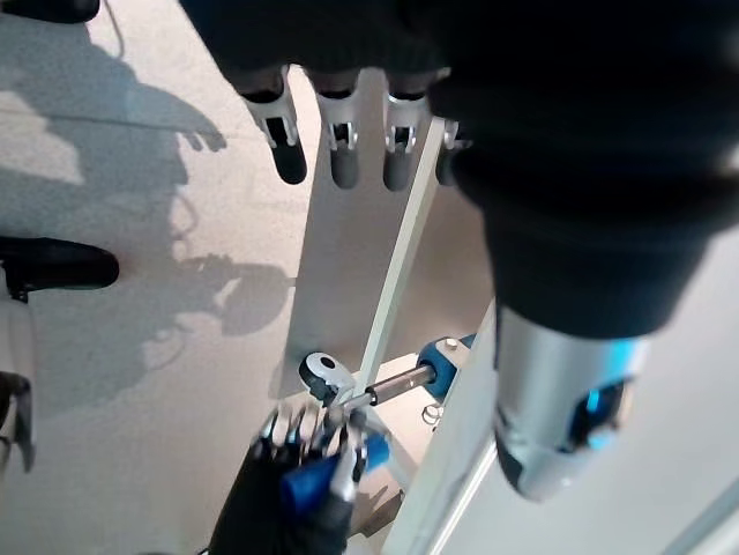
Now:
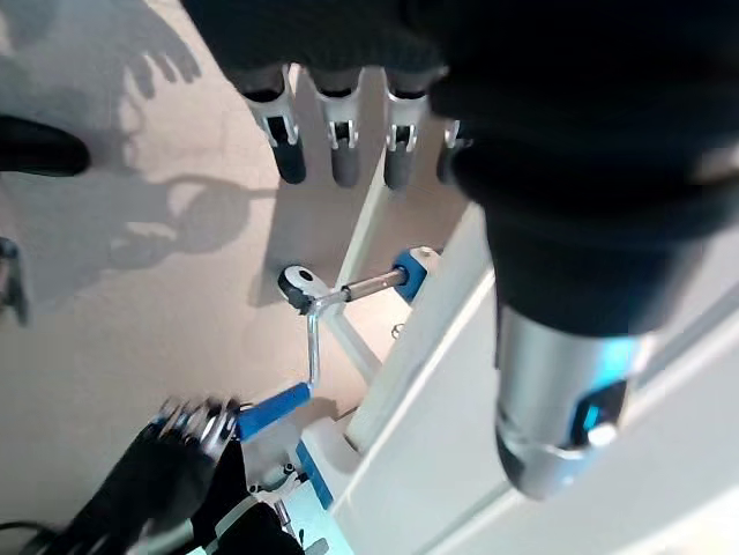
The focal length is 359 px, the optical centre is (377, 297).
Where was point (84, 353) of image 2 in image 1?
[104, 461]
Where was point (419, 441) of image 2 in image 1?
out of view
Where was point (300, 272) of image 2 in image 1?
[322, 359]
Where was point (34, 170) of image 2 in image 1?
[66, 286]
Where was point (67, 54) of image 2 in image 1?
[104, 180]
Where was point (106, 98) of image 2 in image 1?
[139, 215]
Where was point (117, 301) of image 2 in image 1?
[139, 404]
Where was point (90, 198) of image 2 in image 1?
[119, 306]
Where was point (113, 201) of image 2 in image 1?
[141, 307]
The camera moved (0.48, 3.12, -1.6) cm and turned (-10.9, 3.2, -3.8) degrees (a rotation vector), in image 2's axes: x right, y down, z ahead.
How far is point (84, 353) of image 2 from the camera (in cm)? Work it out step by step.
Match in image 1: (104, 461)
Lens distortion: small
Corrected for the turn = (104, 461) rotated by (10.9, -3.2, 3.8) degrees = (81, 371)
Parallax in y = 371 - 353 = 18 px
Pixels from centre = 371 - 297 = 74 px
Depth = (focal length · move down - pixels from centre · move ahead) / parallax = (359 · 3.12 - 74 · (-1.6)) / 18 = (1120.08 - (-118.4)) / 18 = 1238.48 / 18 = 68.8 cm
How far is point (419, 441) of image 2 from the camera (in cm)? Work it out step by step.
Match in image 1: out of view, so can't triangulate
Depth by eye ≈ 38.0 cm
